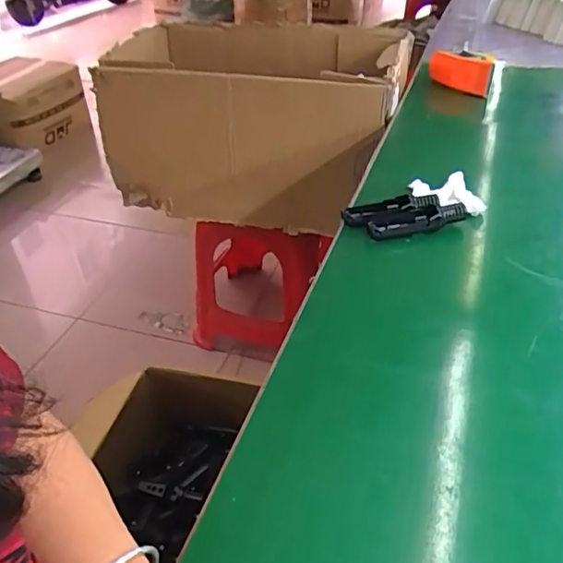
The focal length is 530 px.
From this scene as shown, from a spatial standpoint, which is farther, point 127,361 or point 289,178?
point 127,361

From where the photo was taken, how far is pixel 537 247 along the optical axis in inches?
25.08

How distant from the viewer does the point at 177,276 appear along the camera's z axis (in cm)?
215.9

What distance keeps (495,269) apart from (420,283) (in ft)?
0.28

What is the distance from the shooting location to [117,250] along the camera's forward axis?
2.23 m

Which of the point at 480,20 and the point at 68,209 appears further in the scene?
the point at 68,209

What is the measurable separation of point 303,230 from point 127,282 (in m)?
1.25

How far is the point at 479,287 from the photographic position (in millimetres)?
581

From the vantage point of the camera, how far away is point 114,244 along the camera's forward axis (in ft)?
7.14

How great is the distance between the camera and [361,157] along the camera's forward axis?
1.03 metres

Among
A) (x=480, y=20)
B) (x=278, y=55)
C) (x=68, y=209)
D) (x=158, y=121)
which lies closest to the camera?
(x=158, y=121)

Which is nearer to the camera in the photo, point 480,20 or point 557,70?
point 557,70

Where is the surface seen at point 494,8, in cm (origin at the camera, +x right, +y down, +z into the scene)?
(57.1, -73.2, 143.3)

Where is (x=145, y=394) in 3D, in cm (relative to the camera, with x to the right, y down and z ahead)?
(-27.3, 22.6, 106.9)

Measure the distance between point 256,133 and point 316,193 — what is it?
17.6cm

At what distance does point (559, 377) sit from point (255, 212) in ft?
2.65

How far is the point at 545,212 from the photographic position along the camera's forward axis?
73.8 cm

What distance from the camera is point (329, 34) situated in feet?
4.12

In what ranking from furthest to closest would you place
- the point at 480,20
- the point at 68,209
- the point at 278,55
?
the point at 68,209
the point at 480,20
the point at 278,55

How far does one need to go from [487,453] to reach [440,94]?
0.88m

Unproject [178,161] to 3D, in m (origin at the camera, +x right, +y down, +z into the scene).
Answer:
(-0.228, -0.267, 1.183)

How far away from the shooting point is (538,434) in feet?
1.41

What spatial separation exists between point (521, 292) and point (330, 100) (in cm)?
58.6
